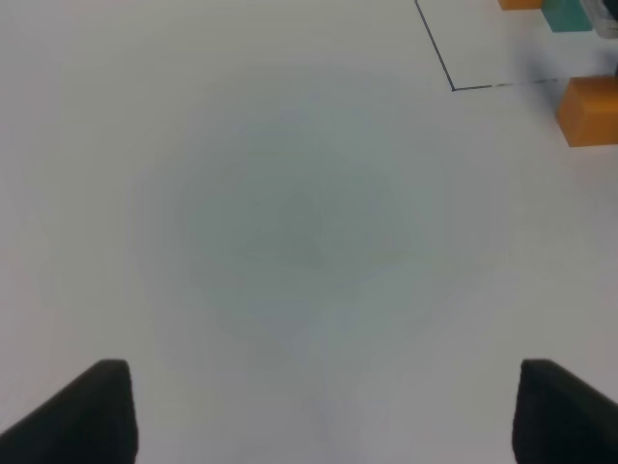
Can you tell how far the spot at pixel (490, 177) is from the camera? 466 mm
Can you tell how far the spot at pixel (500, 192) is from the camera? 457 mm
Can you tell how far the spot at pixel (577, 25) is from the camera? 575 mm
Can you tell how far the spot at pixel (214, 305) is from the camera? 397 mm
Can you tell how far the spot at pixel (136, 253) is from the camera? 422 mm
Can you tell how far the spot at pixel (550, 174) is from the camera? 469 mm
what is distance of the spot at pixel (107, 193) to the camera 454 mm
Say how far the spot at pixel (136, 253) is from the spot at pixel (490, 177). 276 mm
